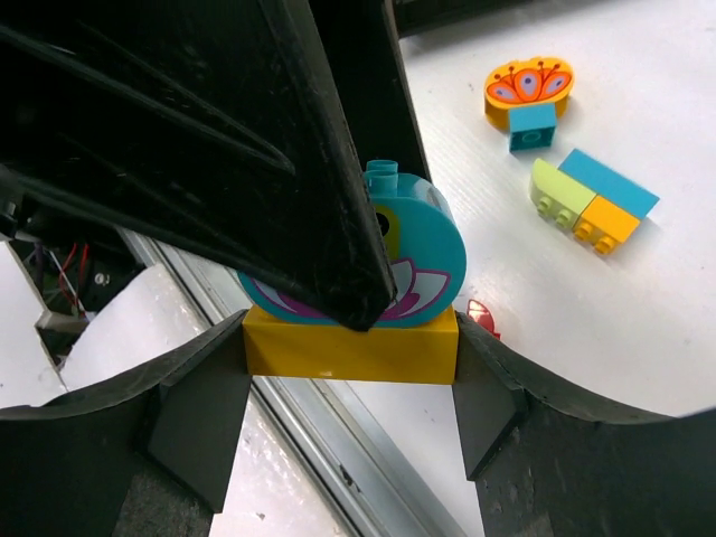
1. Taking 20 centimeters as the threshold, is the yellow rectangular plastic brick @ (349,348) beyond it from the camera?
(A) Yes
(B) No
(B)
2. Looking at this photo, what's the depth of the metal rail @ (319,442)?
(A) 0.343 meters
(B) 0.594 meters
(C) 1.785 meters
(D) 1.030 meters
(A)
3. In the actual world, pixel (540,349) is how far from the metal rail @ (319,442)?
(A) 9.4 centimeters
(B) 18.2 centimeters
(B)
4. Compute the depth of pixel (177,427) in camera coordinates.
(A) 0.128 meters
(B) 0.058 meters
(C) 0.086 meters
(C)
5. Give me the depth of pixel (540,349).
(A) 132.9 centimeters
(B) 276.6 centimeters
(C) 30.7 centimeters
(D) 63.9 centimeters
(C)
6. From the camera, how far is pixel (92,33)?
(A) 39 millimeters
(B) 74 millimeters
(B)
